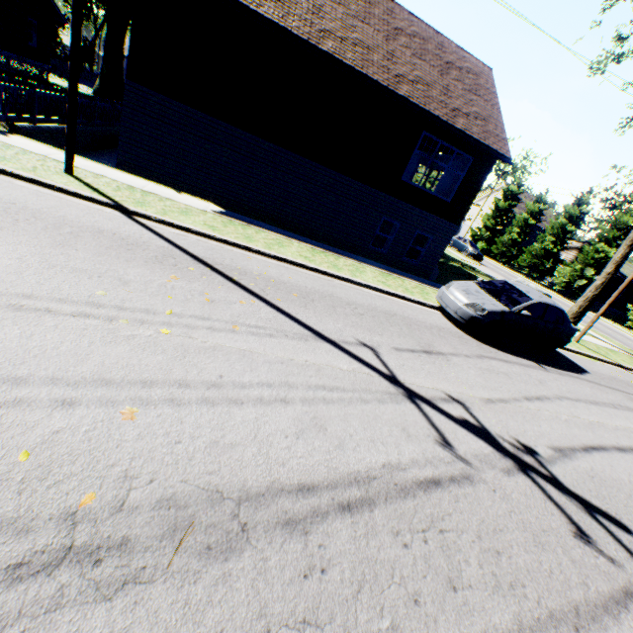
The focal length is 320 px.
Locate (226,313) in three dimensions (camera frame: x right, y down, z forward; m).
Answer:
(-1.43, -0.05, 5.00)

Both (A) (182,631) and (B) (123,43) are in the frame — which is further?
(B) (123,43)

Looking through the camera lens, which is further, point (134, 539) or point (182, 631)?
point (134, 539)

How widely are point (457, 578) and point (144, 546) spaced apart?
2501 millimetres

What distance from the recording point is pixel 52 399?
2688 mm

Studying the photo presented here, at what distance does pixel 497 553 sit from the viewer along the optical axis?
3.05 m

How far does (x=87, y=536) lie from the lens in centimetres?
199

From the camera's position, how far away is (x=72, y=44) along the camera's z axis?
6.46 m

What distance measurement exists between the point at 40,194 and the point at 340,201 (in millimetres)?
10808

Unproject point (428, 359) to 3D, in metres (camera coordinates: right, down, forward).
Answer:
(2.30, 0.88, 6.49)

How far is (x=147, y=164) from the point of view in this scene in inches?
483

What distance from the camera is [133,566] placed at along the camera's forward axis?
1.95 meters

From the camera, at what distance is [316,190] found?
13.9 m

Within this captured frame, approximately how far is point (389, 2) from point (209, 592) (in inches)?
843

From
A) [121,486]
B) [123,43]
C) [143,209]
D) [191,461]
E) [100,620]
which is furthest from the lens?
[123,43]

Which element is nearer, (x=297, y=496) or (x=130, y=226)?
(x=297, y=496)

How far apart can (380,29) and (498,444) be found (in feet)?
55.4

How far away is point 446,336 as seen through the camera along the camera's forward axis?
27.0 ft

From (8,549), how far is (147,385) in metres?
1.52

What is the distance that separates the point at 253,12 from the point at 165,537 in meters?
14.4

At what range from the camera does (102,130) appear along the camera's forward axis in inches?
612

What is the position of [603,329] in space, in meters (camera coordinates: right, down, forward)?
(21.52, 1.00, 23.70)

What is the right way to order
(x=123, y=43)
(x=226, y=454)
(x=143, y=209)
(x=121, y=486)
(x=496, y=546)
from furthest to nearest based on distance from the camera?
1. (x=123, y=43)
2. (x=143, y=209)
3. (x=496, y=546)
4. (x=226, y=454)
5. (x=121, y=486)
